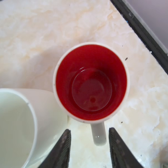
Operator: Can you tell me how I should move the hand, sideways, vertically and forward or back, to get to the red-lined mug at (90, 83)?
Robot: Right 5 mm / up 7 mm / forward 87 mm.
Operator: How far forward until the jaws are level with the white mug at (2, 123)?
Robot: 27 mm.
Operator: Left or right of the claw is the white mug at (2, 123)?
Robot: Left.
